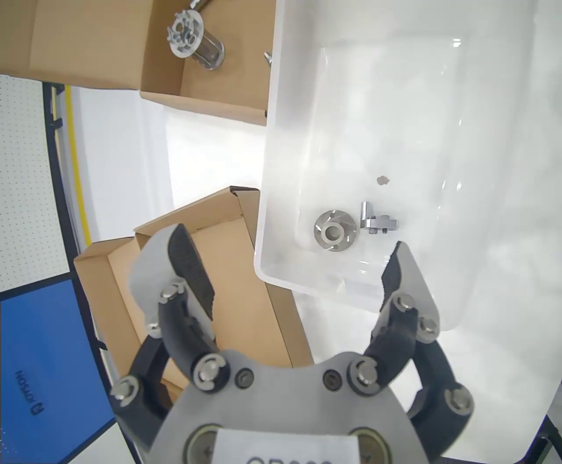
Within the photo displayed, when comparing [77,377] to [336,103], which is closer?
[336,103]

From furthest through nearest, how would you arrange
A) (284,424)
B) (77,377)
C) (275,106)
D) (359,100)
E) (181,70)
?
(77,377) → (181,70) → (359,100) → (275,106) → (284,424)

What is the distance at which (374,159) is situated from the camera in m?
0.246

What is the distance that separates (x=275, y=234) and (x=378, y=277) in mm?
145

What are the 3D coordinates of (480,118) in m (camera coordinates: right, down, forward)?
(0.211, -0.119, 0.201)

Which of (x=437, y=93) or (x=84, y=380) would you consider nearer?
(x=437, y=93)

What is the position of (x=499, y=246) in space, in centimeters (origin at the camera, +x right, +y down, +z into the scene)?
(24.5, 1.5, 21.5)

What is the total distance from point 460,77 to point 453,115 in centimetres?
3.9

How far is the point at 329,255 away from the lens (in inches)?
11.33

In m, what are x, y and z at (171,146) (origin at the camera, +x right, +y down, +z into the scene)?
(-0.180, -0.148, 0.352)

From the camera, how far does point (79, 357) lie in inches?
63.41

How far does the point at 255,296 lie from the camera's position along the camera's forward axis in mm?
343

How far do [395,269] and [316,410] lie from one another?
0.075 metres

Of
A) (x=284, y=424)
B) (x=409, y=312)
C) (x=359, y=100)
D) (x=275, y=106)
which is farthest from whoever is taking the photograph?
(x=359, y=100)

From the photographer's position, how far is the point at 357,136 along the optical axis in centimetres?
24.8

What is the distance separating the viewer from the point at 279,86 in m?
0.194

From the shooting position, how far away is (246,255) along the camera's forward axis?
33.5 cm

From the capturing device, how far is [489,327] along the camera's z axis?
0.232 meters

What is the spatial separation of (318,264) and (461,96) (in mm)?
246

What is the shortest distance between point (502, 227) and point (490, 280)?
62mm

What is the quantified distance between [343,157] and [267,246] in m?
0.144

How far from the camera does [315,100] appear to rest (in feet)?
0.842

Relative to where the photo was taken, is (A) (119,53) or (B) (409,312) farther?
(A) (119,53)
